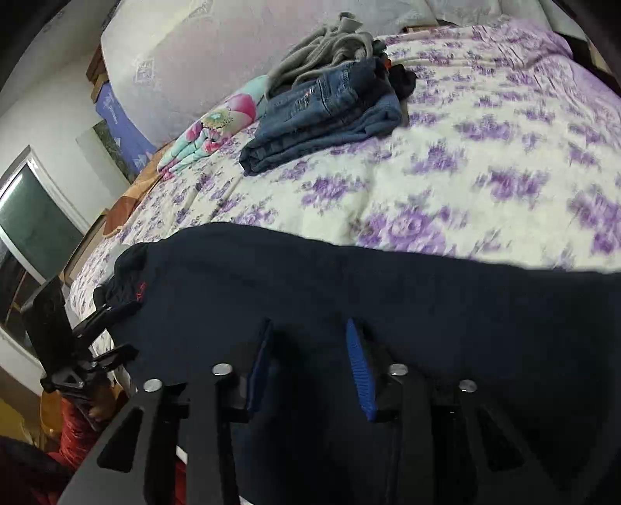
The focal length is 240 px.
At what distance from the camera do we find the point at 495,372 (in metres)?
0.069

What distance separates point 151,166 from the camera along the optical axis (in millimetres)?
823

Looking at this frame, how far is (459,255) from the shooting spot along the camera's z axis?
0.367ft

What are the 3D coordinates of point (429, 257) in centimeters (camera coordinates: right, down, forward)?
(6.3, -0.4, 11.7)

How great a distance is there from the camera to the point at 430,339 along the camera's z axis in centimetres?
9.2

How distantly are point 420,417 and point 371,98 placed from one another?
308 mm

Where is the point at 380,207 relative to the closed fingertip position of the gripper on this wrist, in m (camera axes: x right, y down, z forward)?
(0.049, -0.078, 0.036)

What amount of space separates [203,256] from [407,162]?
197mm

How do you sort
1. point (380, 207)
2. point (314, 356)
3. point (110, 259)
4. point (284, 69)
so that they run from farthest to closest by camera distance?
point (110, 259)
point (284, 69)
point (380, 207)
point (314, 356)

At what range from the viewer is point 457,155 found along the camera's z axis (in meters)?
0.161

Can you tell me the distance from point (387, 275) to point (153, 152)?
1607 mm

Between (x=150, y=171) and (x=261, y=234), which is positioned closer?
(x=261, y=234)

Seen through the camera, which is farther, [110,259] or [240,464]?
[110,259]

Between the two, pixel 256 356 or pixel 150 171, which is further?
pixel 150 171

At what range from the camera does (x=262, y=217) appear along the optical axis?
221 mm

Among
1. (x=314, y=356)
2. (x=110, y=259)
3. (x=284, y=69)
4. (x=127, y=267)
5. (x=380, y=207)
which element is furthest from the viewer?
(x=110, y=259)

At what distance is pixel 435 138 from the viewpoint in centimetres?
18.9

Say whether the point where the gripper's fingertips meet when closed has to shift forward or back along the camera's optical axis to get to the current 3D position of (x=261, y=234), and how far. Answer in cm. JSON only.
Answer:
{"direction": "forward", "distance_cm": 4.9}

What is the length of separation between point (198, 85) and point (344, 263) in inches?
44.51

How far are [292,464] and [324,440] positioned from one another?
19 mm

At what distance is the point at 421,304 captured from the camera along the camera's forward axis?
0.104 meters

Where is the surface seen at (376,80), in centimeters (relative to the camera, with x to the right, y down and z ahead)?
(8.0, -22.7, 22.2)

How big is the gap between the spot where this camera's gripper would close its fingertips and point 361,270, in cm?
4.3

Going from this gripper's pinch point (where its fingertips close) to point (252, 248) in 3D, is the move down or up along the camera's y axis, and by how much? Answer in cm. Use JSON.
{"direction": "up", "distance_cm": 4.8}

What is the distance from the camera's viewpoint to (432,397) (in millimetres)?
60

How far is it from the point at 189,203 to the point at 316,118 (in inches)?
11.26

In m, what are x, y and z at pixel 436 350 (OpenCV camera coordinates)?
(0.054, 0.037, 0.088)
